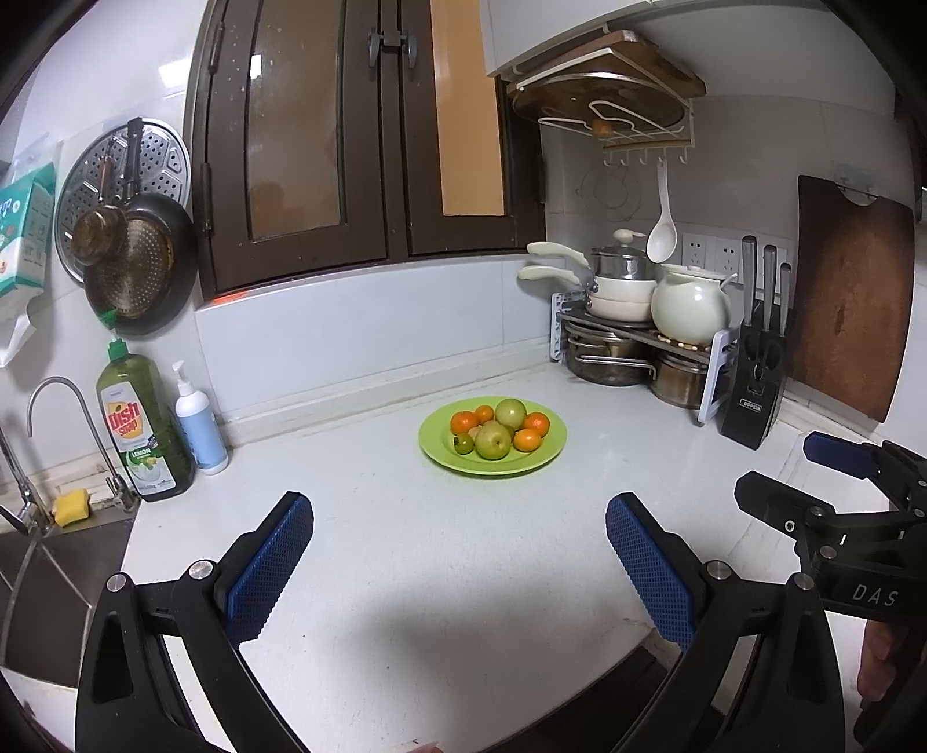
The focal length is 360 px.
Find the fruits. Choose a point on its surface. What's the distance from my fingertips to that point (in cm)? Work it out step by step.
Where the fingertips would meet: pixel (458, 485), depth ≈ 13.1 cm
Fruits: pixel (499, 432), depth ≈ 47.4 cm
Forward = object depth − fingertip depth = 47.4 − 13.1 = 34.3 cm
Right of the fingertips ≈ 5.4 cm
Down from the fingertips ≈ 1.8 cm
Total distance = √(forward² + right² + down²) = √(34.3² + 5.4² + 1.8²) = 34.8 cm
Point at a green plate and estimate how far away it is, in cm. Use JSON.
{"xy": [441, 458], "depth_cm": 47.6}
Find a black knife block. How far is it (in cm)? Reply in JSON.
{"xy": [754, 406], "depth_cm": 43.2}
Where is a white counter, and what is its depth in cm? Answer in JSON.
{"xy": [406, 556], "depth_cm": 34.2}
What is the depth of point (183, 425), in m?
0.421
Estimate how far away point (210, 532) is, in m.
0.351
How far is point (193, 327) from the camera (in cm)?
45.7
